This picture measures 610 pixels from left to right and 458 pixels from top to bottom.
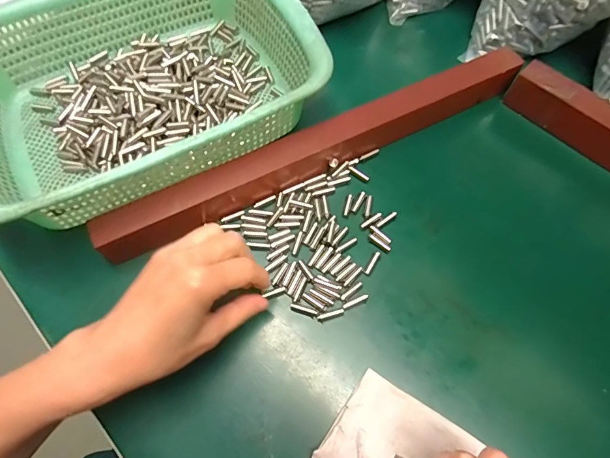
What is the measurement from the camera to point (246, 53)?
411 millimetres

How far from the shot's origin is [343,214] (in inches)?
13.41

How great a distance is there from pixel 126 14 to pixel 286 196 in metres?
0.243

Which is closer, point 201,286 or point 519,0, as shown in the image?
point 201,286

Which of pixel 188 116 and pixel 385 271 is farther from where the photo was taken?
pixel 188 116

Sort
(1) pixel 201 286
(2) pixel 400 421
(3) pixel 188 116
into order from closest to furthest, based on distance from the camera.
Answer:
(1) pixel 201 286
(2) pixel 400 421
(3) pixel 188 116

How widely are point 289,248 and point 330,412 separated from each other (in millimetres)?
126

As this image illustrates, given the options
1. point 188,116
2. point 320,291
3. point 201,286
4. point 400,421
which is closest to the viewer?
point 201,286

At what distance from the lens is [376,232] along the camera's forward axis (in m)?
0.332

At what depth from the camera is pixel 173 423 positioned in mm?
276

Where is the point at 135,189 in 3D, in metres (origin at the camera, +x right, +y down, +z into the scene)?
(-0.134, -0.031, 0.314)

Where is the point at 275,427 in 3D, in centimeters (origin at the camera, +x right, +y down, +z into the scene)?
(-2.1, 13.7, 27.6)

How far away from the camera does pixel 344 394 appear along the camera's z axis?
0.283 m

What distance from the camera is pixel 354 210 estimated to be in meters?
0.342

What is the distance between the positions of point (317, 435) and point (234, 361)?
0.253 feet

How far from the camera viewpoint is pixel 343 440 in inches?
10.58

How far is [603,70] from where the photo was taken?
0.363 metres

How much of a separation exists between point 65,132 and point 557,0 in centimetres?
45.3

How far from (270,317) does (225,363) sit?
0.152 ft

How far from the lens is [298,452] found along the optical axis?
0.268 metres

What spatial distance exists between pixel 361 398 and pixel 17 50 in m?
0.421

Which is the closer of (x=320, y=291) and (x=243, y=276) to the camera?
(x=243, y=276)

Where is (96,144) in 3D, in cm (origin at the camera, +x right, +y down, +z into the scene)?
(-18.2, -7.4, 34.8)
